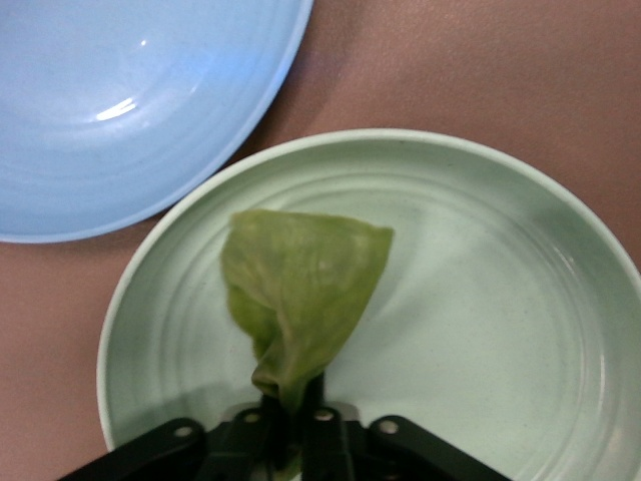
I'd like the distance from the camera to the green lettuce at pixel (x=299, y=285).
12.6cm
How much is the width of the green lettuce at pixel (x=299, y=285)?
4.9cm
